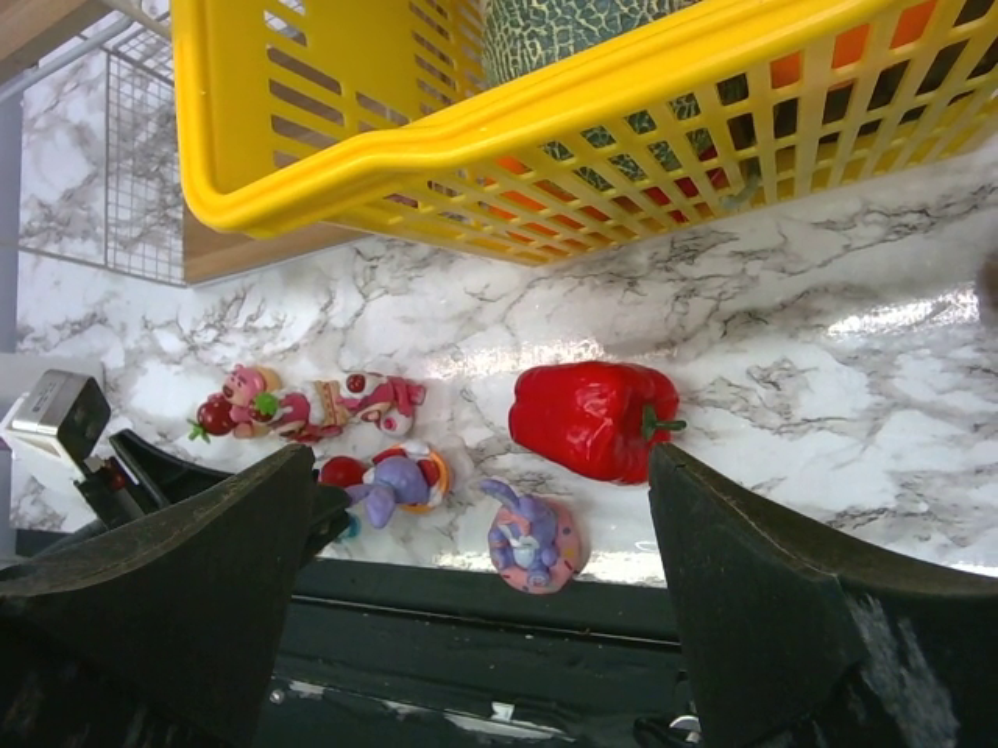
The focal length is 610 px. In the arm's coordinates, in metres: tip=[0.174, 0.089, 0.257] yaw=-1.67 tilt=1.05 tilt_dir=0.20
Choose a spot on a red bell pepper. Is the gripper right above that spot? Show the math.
Red bell pepper: pixel (594, 416)
Where the gripper would land: (682, 446)
Offset right in the picture ≈ -0.031 m
Offset up in the picture ≈ 0.017 m
Picture right, in the arm's axes = (cos(yaw), sin(yaw)) = (cos(-1.67), sin(-1.67)) = (-0.099, -0.995)
Picture up, in the arm's axes = (-sin(yaw), cos(yaw)) = (0.995, -0.099)
Move = offset right × picture right + offset up × picture up = -0.031 × (-0.099, -0.995) + 0.017 × (0.995, -0.099) = (0.020, 0.029) m
New position = tip + move = (0.174, 0.089) + (0.020, 0.029) = (0.194, 0.118) m
Length of the move = √(0.020² + 0.029²) = 0.035 m
Lined up (within 0.02 m)? 0.035 ≥ 0.02, so no
